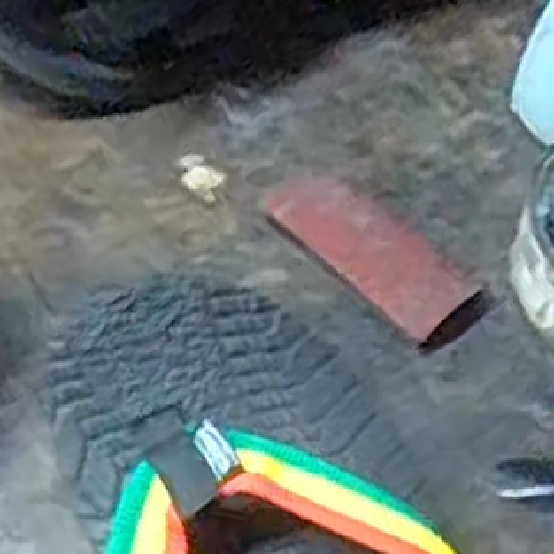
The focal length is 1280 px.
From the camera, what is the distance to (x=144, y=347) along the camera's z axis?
45.2 centimetres

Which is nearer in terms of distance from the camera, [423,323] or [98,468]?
[98,468]

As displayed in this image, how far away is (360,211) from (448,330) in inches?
2.67

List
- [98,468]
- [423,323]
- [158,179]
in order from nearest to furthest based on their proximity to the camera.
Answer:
1. [98,468]
2. [423,323]
3. [158,179]

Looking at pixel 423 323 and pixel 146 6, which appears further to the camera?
pixel 146 6

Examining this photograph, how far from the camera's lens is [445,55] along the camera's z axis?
0.62 m

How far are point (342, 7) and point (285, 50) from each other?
37 millimetres

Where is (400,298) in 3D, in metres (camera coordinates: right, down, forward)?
(0.049, 0.008, 0.511)

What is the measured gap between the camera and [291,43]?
0.60 meters

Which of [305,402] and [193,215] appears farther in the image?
[193,215]

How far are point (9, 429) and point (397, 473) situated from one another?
144 mm

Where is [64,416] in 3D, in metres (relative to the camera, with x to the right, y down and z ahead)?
(-0.073, 0.048, 0.444)

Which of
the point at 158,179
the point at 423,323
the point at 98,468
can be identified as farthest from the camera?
the point at 158,179

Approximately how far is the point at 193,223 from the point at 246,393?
115mm

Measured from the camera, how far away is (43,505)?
1.509 ft

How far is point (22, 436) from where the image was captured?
47.4cm

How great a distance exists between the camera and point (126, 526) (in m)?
0.40

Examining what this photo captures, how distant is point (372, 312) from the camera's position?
1.696 ft

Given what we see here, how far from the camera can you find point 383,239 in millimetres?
535

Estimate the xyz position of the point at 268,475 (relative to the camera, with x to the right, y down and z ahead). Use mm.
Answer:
(-3, 62, 400)

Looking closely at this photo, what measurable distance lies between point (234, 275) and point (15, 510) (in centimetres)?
13.8

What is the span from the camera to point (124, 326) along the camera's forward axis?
451 millimetres

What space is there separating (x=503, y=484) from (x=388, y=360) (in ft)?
0.24
